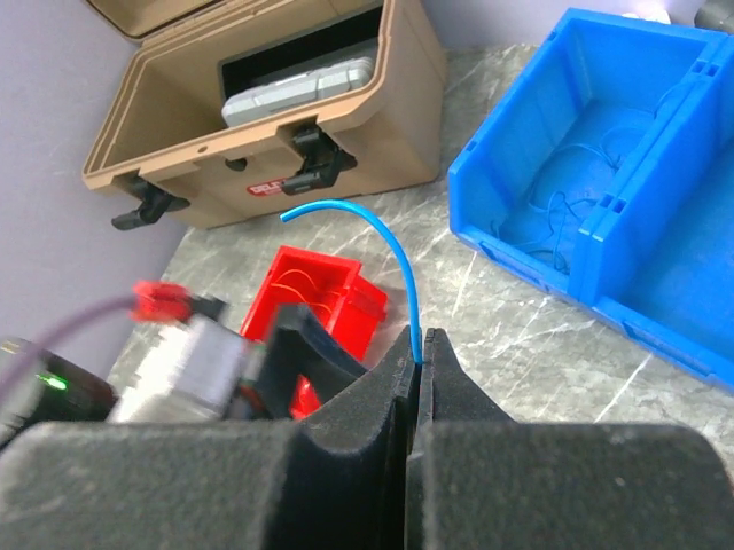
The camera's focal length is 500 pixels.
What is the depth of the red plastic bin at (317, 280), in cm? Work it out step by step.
Actual span ≈ 13.9 cm
Opposite edges: (259, 291), (384, 317)
Apparent span = sqrt((384 - 259)^2 + (317 - 291)^2) = 128 px
Depth = focal length * actual span / apparent span = 500 * 13.9 / 128 = 54.3 cm
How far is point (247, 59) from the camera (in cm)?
67.9
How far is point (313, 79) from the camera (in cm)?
55.0
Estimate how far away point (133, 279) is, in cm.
77.4
